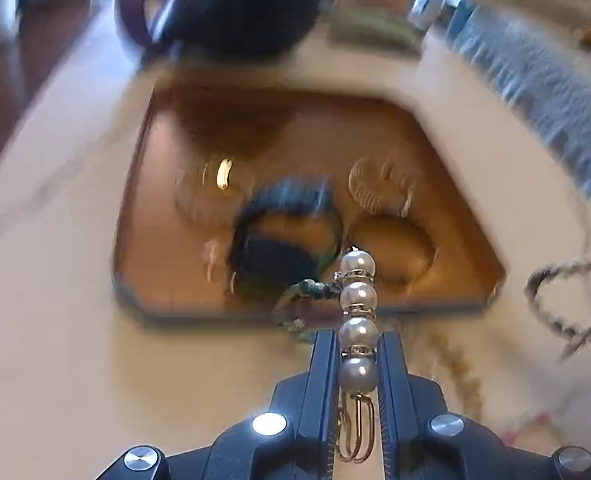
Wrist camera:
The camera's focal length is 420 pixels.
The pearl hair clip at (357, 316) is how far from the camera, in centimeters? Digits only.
12.7

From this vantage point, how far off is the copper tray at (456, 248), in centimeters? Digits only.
30.0

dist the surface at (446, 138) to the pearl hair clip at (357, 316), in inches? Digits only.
13.9

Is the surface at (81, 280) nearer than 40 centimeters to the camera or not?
Yes.

